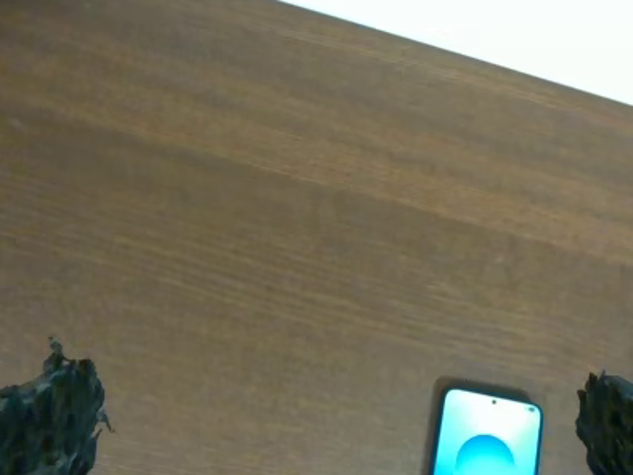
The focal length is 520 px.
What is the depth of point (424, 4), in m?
0.41
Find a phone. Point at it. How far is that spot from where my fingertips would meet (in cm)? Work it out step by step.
Where the fingertips would meet: at (346, 400), depth ≈ 9.5 cm
Phone: at (489, 451), depth ≈ 36.6 cm
Ahead = object depth - fingertip depth = 36.6 - 9.5 = 27.1 cm
Right of the fingertips ≈ 9.8 cm
Down from the fingertips ≈ 13.3 cm
Straight-line distance = √(ahead² + right² + down²) = √(27.1² + 9.8² + 13.3²) = 31.7 cm
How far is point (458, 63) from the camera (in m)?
0.46
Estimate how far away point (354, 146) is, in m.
0.42
